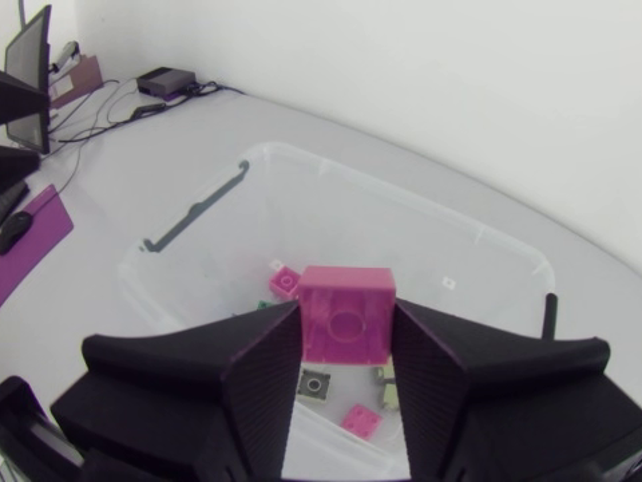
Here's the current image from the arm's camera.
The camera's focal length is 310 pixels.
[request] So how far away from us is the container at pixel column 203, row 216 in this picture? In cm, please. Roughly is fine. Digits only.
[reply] 25
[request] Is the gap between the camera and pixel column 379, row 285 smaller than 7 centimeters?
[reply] no
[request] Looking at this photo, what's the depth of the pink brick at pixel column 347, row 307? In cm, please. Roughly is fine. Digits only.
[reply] 10
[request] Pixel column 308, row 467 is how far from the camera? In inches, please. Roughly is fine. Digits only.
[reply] 9
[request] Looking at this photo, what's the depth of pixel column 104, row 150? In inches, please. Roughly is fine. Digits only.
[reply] 24
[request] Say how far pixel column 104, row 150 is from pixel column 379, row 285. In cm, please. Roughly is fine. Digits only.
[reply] 79
